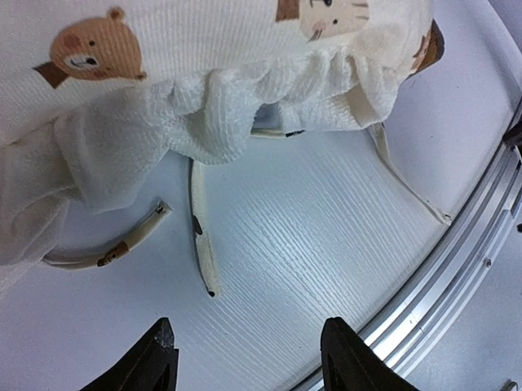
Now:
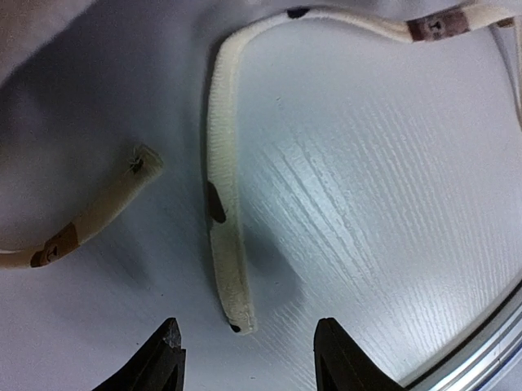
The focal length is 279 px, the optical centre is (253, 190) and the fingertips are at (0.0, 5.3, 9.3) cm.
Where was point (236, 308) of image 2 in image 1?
[211, 280]
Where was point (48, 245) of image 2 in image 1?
[108, 254]
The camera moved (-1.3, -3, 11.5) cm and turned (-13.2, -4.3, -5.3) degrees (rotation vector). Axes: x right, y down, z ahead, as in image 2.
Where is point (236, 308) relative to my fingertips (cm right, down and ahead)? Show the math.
Match in image 1: (211, 280)
Lens distortion: small
Corrected for the turn = (211, 280) rotated by (13.2, 4.3, 5.3) degrees = (229, 209)
Shift in y = 209 - 308 = -99 px
Pixels from centre = 209 - 190 = 19 px
Depth = (focal length * move down - pixels from centre * move ahead) / shift = (279 * (-3) - 19 * 11.5) / (-99) = (-837 - 218.5) / (-99) = -1055.5 / (-99) = 10.7 cm
Right of the camera ≈ -0.7 cm
Down from the camera ≈ 4.8 cm
Offset = (right, down, depth) - fingertips = (-0.7, 4.8, 10.7) - (0.0, 5.3, 9.3) = (-0.7, -0.5, 1.4) cm
Between the fingers? maybe
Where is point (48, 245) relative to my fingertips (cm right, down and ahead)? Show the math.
Match in image 1: (108, 254)
Lens distortion: too large to triangulate
Depth by eye ≈ 9.6 cm
Right of the camera ≈ -8.8 cm
Down from the camera ≈ 2.4 cm
Offset = (right, down, depth) - fingertips = (-8.8, 2.4, 9.6) - (0.0, 5.3, 9.3) = (-8.8, -2.9, 0.3) cm
Between the fingers? no
